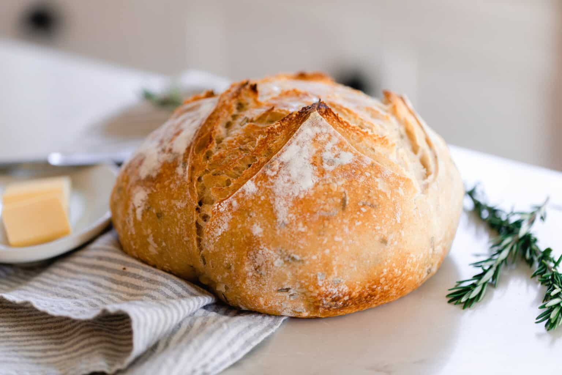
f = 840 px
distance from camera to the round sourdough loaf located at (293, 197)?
49.8 centimetres.
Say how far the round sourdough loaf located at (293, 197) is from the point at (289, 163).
2.2 centimetres.
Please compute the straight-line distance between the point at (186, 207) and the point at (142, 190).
4.3 centimetres.
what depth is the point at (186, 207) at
52.3 centimetres.
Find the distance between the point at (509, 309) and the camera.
52.8 centimetres.
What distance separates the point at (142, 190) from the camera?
54.9 centimetres.
